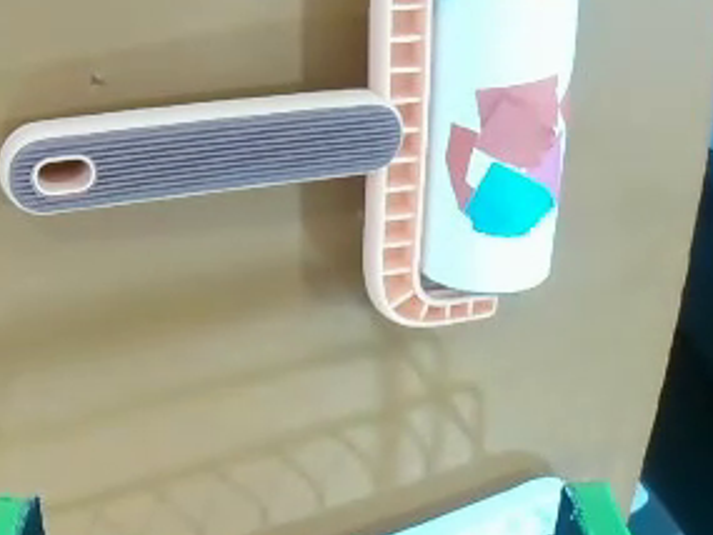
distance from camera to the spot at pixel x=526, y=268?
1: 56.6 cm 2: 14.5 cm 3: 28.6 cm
3

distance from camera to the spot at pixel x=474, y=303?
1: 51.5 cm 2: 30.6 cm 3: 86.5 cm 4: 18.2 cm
2

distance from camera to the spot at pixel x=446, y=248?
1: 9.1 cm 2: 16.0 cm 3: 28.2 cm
3

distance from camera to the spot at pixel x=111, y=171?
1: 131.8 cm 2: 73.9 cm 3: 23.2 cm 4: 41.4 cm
3

